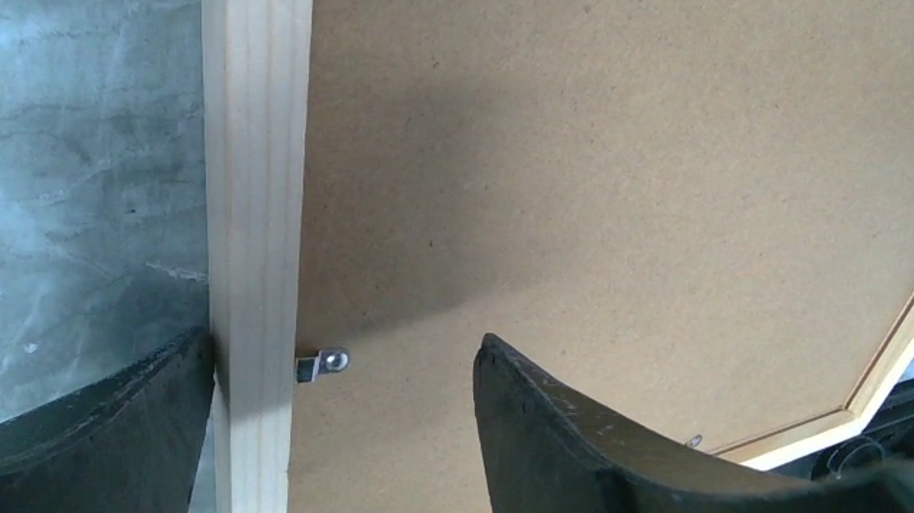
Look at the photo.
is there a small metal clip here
yes
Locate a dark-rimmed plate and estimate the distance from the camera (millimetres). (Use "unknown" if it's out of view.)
unknown
